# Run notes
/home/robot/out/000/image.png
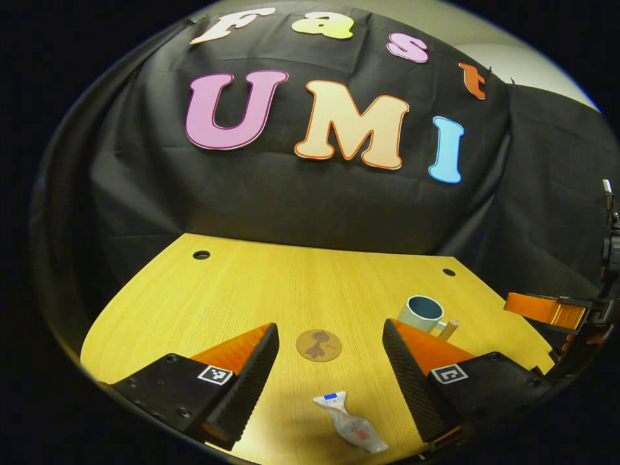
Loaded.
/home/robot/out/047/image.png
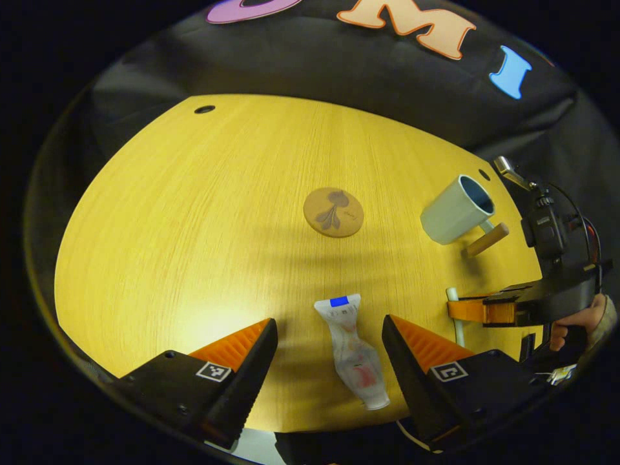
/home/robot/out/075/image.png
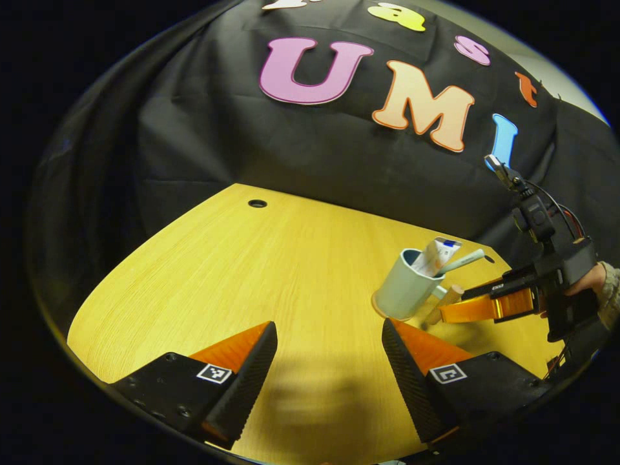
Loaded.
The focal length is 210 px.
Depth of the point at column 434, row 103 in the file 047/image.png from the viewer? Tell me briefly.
I'd estimate 0.403 m.
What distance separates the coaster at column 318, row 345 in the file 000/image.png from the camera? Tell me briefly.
About 0.302 m.
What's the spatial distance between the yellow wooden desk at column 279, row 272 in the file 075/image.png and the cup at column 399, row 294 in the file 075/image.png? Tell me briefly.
Roughly 0.192 m.
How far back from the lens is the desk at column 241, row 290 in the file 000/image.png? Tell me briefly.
The depth is 0.424 m.
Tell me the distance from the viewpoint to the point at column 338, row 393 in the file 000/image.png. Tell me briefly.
Approximately 0.205 m.
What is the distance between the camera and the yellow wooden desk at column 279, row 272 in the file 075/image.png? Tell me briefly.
0.333 m, roughly.
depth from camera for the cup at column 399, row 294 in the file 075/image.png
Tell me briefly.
Depth: 0.263 m.
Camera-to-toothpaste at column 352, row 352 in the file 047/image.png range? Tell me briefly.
It's 0.160 m away.
